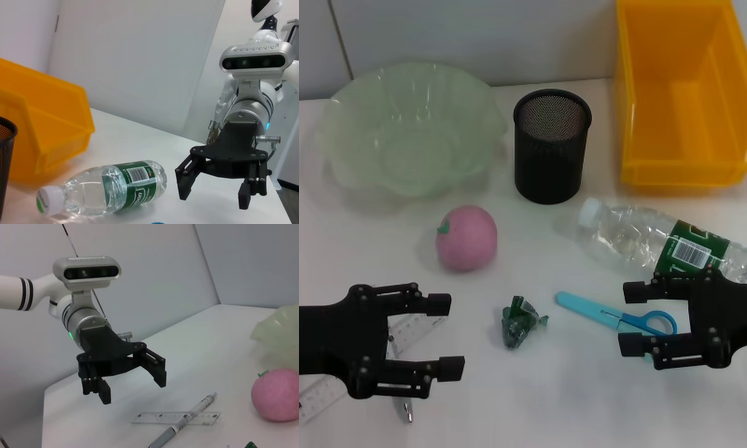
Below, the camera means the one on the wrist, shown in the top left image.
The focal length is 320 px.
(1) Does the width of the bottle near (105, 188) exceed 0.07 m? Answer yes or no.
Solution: No.
